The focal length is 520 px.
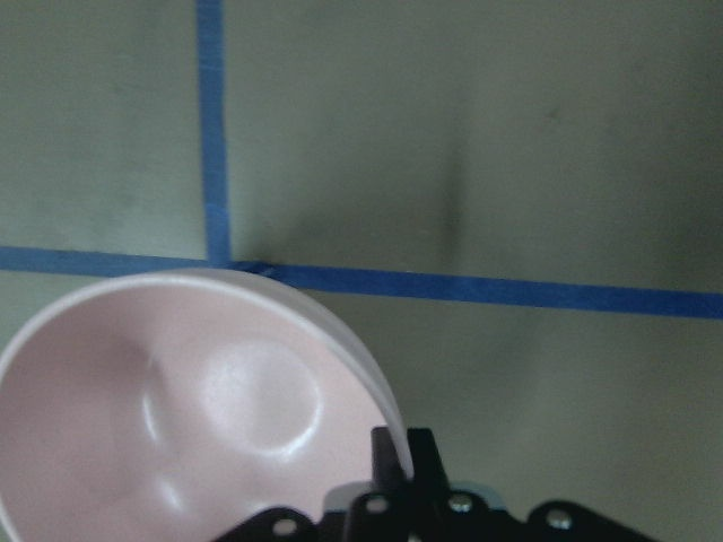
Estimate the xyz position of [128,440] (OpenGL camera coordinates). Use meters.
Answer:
(-0.077, -0.056, -0.173)

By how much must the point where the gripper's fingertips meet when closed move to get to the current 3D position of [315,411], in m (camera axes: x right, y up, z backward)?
(-0.029, 0.009, -0.024)

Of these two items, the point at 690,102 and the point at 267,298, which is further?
the point at 690,102

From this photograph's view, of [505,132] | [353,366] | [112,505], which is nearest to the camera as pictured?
[353,366]

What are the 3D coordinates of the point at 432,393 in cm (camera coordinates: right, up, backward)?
(2.8, -4.8, -21.0)

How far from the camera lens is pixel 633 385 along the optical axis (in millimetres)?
203

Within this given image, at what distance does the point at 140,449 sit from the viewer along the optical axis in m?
0.176

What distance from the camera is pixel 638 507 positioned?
213mm

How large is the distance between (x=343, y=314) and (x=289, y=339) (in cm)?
3.5

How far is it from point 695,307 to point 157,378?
0.641 feet

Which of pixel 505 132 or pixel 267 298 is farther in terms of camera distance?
pixel 505 132

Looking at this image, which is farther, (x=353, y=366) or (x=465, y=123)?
(x=465, y=123)

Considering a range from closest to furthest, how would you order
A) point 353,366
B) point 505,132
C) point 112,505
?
point 353,366
point 112,505
point 505,132

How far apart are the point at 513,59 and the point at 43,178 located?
7.20 inches

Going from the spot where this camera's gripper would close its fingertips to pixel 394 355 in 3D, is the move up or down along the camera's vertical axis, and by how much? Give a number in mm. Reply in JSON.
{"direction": "up", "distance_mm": 25}

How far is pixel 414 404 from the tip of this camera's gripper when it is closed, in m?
0.052

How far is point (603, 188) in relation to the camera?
18.9cm

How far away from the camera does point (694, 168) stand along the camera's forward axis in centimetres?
18.5

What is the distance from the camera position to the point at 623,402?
205 millimetres

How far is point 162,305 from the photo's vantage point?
16.0 cm

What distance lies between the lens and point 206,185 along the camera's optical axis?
7.89 inches

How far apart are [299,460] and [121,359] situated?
70 millimetres

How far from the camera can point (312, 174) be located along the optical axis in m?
0.196

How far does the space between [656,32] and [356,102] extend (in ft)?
0.344

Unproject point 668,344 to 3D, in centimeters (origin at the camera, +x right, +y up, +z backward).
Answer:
(11.6, -2.7, -19.9)

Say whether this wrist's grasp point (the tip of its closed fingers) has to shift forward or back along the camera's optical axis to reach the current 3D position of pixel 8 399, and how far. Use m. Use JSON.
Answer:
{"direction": "back", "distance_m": 0.024}
